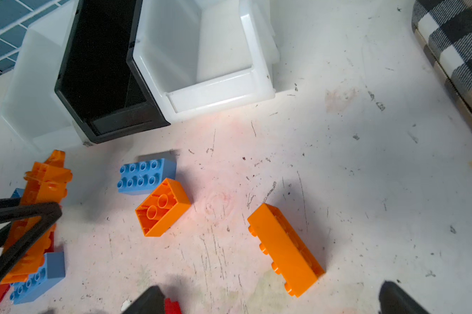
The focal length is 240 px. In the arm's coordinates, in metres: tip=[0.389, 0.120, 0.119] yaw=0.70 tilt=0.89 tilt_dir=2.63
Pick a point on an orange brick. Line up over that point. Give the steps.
Orange brick: pixel (282, 245)
Where the gripper would land: (311, 276)
Gap right in the picture ≈ -0.021 m
Gap up in the picture ≈ 0.019 m
Picture right, in the arm's axes = (cos(yaw), sin(yaw)) = (cos(0.70), sin(0.70)) = (0.765, 0.644)
Picture up, in the arm's axes = (-sin(yaw), cos(yaw)) = (-0.644, 0.765)
Move = gap right · picture right + gap up · picture up = -0.021 · (0.765, 0.644) + 0.019 · (-0.644, 0.765) = (-0.028, 0.001) m
Target = tip + move = (0.389, 0.120) + (-0.028, 0.001) = (0.361, 0.121) m
Length of the move = √((-0.028)² + 0.001²) = 0.028 m
Lined up to begin with (within 0.02 m)? 0.028 ≥ 0.02, so no
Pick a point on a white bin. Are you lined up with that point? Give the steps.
White bin: pixel (204, 52)
Where the gripper would land: (311, 276)
Gap right in the picture ≈ -0.129 m
Gap up in the picture ≈ 0.237 m
Picture right, in the arm's axes = (cos(yaw), sin(yaw)) = (cos(0.70), sin(0.70)) = (0.765, 0.644)
Picture up, in the arm's axes = (-sin(yaw), cos(yaw)) = (-0.644, 0.765)
Move = gap right · picture right + gap up · picture up = -0.129 · (0.765, 0.644) + 0.237 · (-0.644, 0.765) = (-0.251, 0.098) m
Target = tip + move = (0.389, 0.120) + (-0.251, 0.098) = (0.138, 0.218) m
Length of the move = √((-0.251)² + 0.098²) = 0.269 m
Lined up (within 0.02 m)? 0.269 ≥ 0.02, so no
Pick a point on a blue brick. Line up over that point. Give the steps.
Blue brick: pixel (143, 176)
Where the gripper would land: (311, 276)
Gap right in the picture ≈ -0.186 m
Gap up in the picture ≈ 0.087 m
Picture right, in the arm's axes = (cos(yaw), sin(yaw)) = (cos(0.70), sin(0.70)) = (0.765, 0.644)
Picture up, in the arm's axes = (-sin(yaw), cos(yaw)) = (-0.644, 0.765)
Move = gap right · picture right + gap up · picture up = -0.186 · (0.765, 0.644) + 0.087 · (-0.644, 0.765) = (-0.198, -0.053) m
Target = tip + move = (0.389, 0.120) + (-0.198, -0.053) = (0.191, 0.067) m
Length of the move = √((-0.198)² + (-0.053)²) = 0.205 m
Lined up to begin with (within 0.02 m)? 0.205 ≥ 0.02, so no
